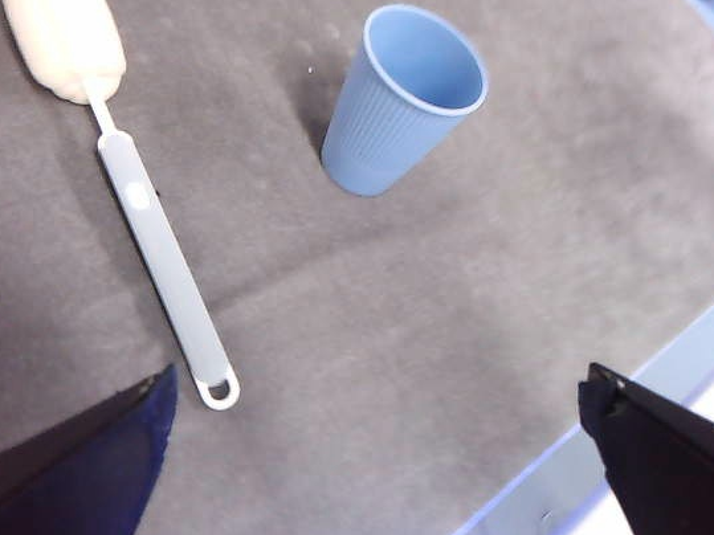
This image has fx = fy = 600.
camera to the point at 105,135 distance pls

0.343 meters

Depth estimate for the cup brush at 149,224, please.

0.330 meters

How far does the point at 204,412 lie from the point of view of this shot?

0.314 meters

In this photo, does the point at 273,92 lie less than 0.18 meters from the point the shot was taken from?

no

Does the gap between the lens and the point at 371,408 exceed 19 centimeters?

yes

